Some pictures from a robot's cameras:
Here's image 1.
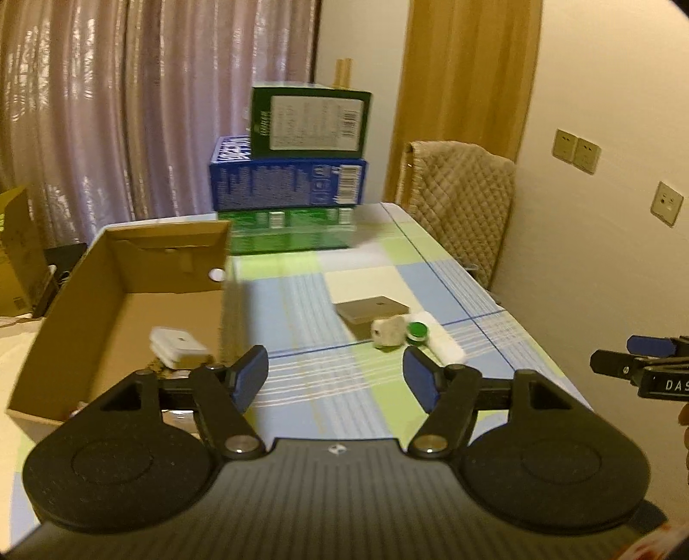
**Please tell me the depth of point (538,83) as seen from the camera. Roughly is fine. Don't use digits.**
seventy-six centimetres

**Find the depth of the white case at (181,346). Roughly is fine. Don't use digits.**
thirty-four centimetres

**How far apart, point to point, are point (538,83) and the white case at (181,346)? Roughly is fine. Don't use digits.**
one hundred seventeen centimetres

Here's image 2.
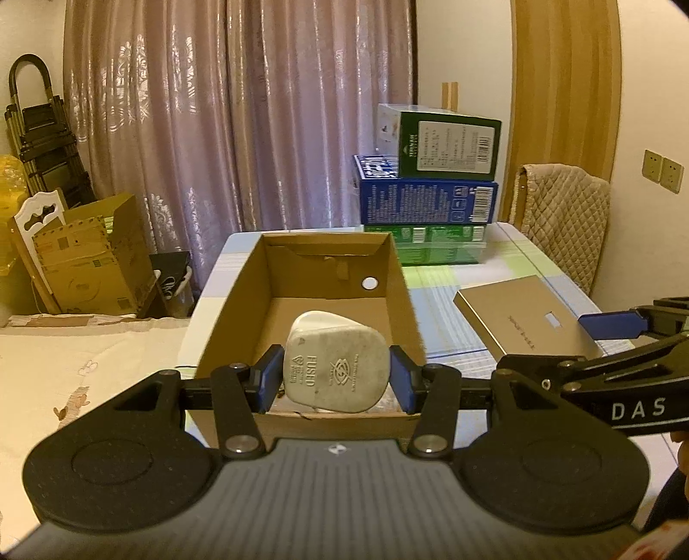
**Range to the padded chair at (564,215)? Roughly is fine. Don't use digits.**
seventy-eight centimetres

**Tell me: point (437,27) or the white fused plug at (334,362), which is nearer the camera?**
the white fused plug at (334,362)

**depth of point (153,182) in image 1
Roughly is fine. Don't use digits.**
one hundred thirty-two centimetres

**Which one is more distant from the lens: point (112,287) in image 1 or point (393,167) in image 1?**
point (393,167) in image 1

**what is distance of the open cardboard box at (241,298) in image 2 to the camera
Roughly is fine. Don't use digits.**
forty-one centimetres

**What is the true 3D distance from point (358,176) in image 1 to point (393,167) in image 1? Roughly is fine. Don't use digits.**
thirty centimetres

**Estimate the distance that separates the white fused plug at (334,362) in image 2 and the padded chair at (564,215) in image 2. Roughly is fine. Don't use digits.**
ninety-six centimetres

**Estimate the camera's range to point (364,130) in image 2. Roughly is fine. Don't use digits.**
one hundred forty-two centimetres

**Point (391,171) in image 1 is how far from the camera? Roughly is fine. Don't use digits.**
eighty-three centimetres

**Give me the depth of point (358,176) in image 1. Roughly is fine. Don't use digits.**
fifty-seven centimetres

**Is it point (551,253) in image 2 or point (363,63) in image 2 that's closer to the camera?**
point (551,253) in image 2

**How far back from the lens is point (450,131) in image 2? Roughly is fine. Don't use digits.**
fifty-one centimetres

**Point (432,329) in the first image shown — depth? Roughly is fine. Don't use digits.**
forty-six centimetres

